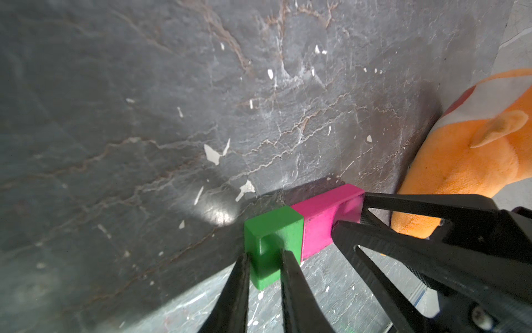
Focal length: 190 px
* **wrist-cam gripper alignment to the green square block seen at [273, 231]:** right 0 cm and up 2 cm
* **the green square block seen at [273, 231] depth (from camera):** 8 cm
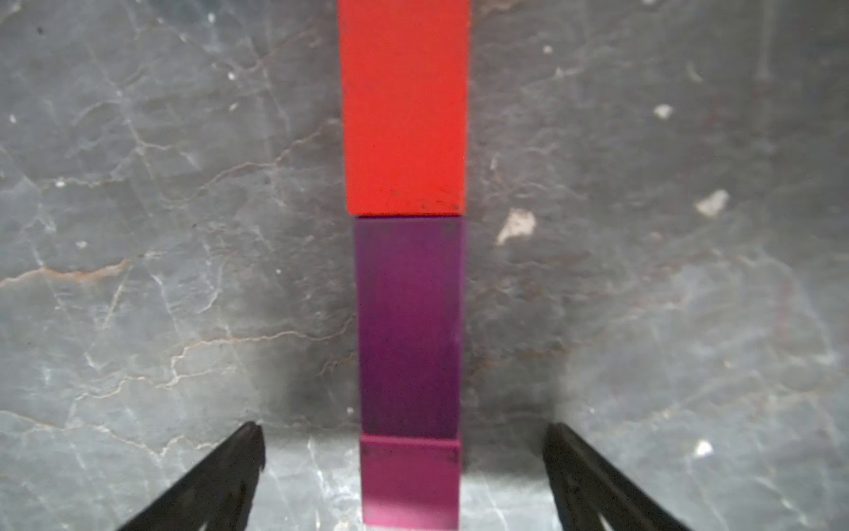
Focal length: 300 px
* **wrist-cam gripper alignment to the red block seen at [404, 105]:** left 0 cm and up 9 cm
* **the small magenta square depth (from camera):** 9 cm
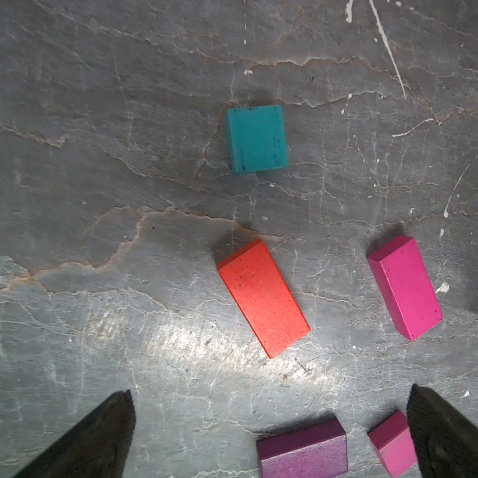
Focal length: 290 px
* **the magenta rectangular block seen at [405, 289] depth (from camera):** 19 cm
